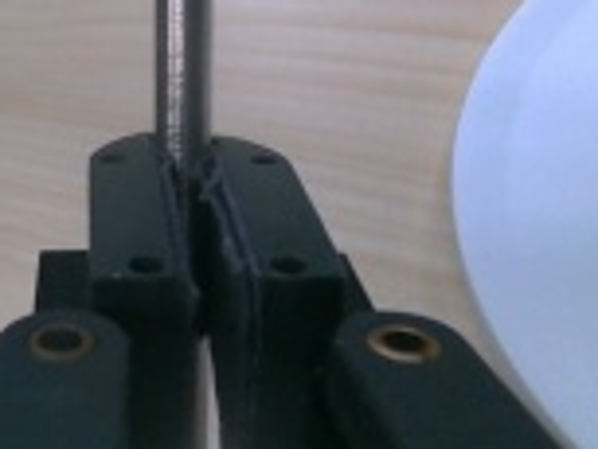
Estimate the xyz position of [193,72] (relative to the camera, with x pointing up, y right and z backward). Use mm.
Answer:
(17, -12, -95)

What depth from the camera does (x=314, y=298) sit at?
0.07m

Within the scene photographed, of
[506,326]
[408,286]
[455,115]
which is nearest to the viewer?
[506,326]

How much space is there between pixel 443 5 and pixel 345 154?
0.06m

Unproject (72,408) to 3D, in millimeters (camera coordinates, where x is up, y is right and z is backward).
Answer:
(-13, -16, -59)

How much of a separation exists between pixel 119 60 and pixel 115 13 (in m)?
0.03

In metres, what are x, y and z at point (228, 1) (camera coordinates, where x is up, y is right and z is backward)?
(0.077, -0.024, -0.293)

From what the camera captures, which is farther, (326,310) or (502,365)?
(502,365)

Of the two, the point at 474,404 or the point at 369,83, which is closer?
the point at 474,404

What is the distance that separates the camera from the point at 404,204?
22.9 cm

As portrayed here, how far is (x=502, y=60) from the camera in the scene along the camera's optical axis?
235 millimetres

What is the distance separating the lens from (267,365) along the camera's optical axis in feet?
0.25

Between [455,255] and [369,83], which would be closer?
[455,255]

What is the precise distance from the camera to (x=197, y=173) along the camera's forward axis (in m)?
0.09

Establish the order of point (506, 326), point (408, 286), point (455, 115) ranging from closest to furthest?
point (506, 326), point (408, 286), point (455, 115)

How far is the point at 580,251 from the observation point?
200mm

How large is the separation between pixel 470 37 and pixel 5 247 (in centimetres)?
15.1

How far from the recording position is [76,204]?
0.836ft

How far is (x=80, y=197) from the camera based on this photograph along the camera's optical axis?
257 mm

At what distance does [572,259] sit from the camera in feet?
0.65

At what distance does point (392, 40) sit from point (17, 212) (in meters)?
0.13

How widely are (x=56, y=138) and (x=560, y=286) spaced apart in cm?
16.0
